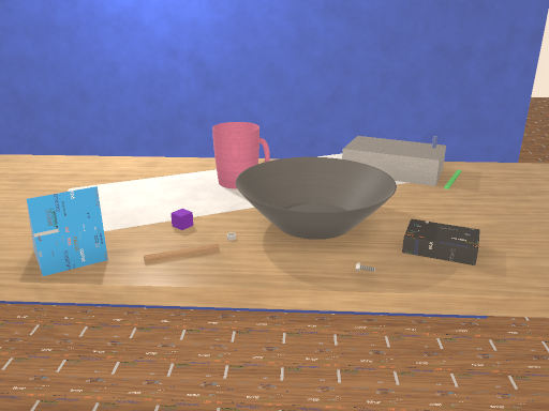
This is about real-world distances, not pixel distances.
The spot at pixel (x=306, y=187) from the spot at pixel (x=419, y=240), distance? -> 24.7 cm
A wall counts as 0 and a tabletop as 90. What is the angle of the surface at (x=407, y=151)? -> 89 degrees
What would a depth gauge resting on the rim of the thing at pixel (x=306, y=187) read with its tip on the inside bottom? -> 6.5 cm
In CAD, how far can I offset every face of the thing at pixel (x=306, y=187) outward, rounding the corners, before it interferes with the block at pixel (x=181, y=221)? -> 8.5 cm
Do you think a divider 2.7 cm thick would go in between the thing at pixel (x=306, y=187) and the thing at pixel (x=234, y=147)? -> yes
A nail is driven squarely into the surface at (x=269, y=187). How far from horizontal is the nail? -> 42 degrees
